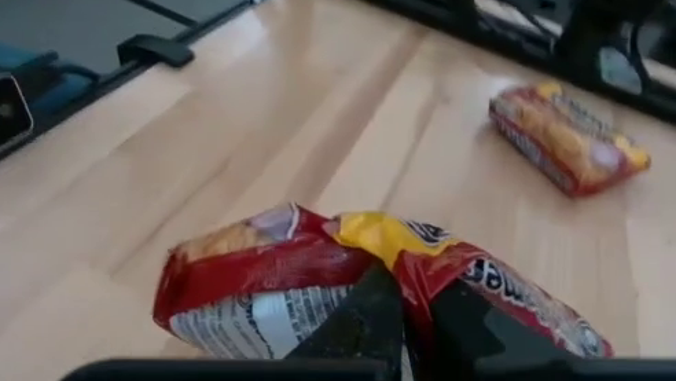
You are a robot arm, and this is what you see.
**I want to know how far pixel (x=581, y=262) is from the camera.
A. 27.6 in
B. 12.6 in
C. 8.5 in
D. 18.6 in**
B.

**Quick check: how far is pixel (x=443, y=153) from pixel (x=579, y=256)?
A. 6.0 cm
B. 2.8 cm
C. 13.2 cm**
C.

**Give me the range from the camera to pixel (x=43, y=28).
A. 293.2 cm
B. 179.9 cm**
B.

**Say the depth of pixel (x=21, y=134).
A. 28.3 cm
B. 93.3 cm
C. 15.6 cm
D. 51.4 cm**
A.

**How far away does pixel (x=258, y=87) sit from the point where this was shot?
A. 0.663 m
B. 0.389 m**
B.

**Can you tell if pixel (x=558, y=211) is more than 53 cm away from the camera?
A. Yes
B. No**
B.

